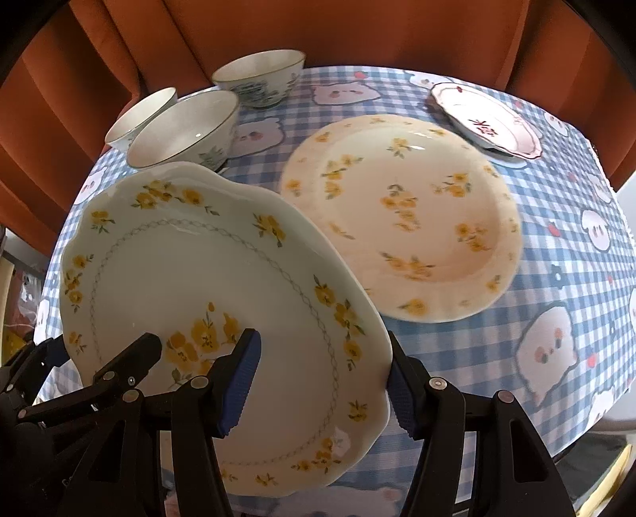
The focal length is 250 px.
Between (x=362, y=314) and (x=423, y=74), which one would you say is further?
(x=423, y=74)

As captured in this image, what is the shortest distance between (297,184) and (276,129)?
0.460ft

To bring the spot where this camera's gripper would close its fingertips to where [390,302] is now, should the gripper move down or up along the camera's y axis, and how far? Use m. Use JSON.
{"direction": "up", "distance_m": 0.019}

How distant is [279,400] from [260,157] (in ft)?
0.764

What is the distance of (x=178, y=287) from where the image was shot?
4.44 inches

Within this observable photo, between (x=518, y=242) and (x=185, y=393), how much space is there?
22.9 centimetres

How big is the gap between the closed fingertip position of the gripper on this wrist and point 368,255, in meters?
0.069

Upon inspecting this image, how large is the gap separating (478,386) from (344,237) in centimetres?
15.4

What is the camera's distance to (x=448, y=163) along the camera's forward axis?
19.4 cm

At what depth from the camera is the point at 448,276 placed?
15.1cm

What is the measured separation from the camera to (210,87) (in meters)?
0.340

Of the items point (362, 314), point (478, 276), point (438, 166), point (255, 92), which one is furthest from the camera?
point (255, 92)

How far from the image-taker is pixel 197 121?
0.213 meters

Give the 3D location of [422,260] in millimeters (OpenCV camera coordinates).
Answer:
(79, -9, 170)

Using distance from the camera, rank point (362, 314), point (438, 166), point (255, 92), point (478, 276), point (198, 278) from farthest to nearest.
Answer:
point (255, 92) → point (438, 166) → point (478, 276) → point (198, 278) → point (362, 314)

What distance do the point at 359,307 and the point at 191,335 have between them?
0.092m

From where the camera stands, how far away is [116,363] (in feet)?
0.266

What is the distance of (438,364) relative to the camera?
15.1cm

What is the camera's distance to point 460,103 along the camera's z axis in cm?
25.6

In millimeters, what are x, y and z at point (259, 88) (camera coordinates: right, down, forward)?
(-66, -216, 221)

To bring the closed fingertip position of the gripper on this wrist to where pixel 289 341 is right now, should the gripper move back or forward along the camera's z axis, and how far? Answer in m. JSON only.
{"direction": "back", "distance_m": 0.021}

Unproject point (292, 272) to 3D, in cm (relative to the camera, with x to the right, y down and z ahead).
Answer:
(-0.9, 0.0, 9.7)

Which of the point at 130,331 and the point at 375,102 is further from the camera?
the point at 375,102

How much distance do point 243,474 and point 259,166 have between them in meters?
0.265

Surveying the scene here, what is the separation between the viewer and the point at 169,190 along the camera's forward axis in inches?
3.27

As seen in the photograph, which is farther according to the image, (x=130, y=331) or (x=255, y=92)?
(x=255, y=92)

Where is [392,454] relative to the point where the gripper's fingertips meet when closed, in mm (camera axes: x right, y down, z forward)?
(52, 91, 1)
